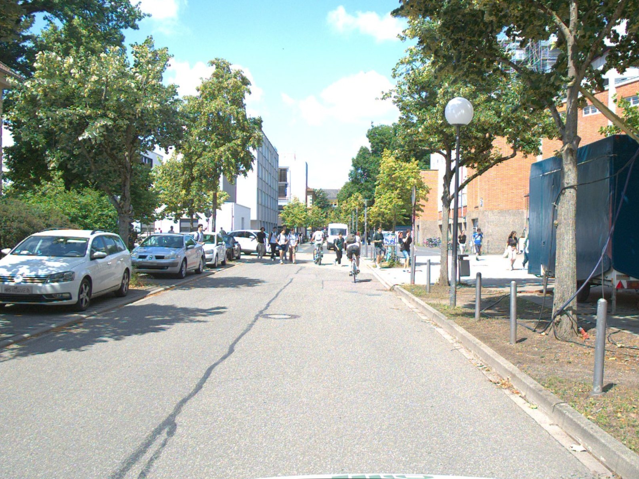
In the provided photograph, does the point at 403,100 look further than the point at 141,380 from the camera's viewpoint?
Yes

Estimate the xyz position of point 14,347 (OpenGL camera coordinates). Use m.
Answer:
(-4.15, -1.40, -8.98)

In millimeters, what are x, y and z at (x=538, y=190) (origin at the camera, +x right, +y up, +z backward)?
(5180, 1107, -15054)

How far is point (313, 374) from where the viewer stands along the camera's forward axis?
7308mm

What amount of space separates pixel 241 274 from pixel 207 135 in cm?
979

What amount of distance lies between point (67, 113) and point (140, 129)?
2.74 meters

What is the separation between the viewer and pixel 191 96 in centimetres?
3304

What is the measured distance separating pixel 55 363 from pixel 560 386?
578 centimetres

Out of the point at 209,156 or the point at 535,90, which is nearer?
the point at 535,90

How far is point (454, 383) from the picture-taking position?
684cm

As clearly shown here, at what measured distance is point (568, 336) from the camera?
849cm

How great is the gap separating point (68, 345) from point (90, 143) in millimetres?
10016

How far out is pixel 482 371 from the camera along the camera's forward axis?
7417 mm

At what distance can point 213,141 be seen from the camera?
30617 mm

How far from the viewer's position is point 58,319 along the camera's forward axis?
11521 mm

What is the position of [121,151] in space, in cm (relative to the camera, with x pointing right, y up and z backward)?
(-517, 220, -1711)

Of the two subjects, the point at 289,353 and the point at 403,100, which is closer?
the point at 289,353

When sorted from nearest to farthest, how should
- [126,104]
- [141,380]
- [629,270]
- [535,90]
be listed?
[141,380]
[535,90]
[629,270]
[126,104]

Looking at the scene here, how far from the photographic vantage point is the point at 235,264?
3083cm

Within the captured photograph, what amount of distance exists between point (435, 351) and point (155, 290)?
402 inches

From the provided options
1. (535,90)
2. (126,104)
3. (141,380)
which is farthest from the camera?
(126,104)

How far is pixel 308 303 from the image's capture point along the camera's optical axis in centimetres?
1461

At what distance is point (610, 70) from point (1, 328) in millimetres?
10393
